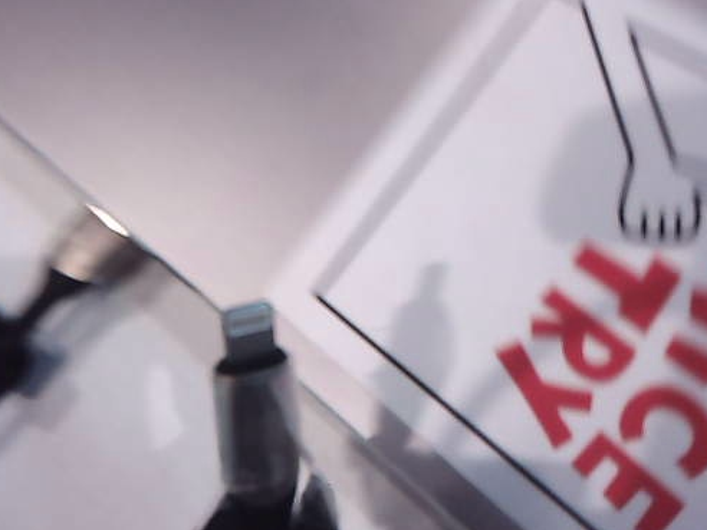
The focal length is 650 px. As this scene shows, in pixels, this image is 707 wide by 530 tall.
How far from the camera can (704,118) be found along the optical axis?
0.383 ft

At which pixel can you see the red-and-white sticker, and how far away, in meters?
[587,323], 0.116 meters

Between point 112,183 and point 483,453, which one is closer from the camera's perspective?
point 483,453

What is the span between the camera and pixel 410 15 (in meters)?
0.133

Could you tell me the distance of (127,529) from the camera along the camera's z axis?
14.8 cm

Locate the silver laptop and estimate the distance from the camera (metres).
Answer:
(227,66), 0.141 metres

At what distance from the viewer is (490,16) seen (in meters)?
0.129

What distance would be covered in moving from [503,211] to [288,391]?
0.059 m

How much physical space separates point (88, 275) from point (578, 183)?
108 millimetres

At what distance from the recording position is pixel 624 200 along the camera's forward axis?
0.385 feet

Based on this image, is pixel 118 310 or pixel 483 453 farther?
pixel 118 310

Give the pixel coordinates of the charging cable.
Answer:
(252, 417)

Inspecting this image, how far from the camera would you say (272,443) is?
0.268 ft

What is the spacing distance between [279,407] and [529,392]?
5.2 cm

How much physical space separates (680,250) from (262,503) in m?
0.081

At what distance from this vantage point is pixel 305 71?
13.6cm

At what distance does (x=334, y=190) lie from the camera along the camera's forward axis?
13.0 cm

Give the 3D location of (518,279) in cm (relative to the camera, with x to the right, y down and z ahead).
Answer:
(3.0, 0.3, 11.9)

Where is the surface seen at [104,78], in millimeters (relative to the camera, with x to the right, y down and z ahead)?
(-57, -43, 148)

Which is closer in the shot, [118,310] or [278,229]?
[278,229]
